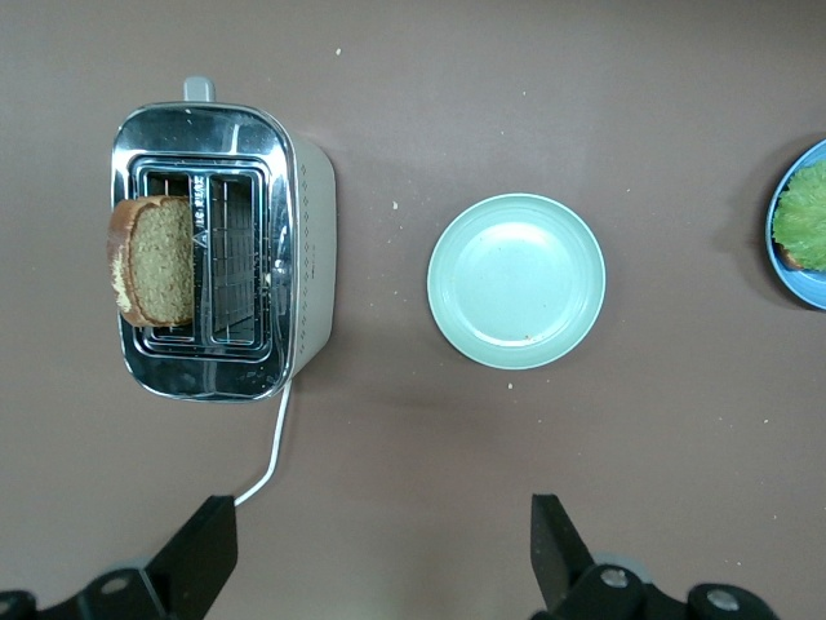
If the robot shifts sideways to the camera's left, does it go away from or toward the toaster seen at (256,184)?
toward
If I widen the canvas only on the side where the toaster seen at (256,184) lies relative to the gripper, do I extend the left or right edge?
left
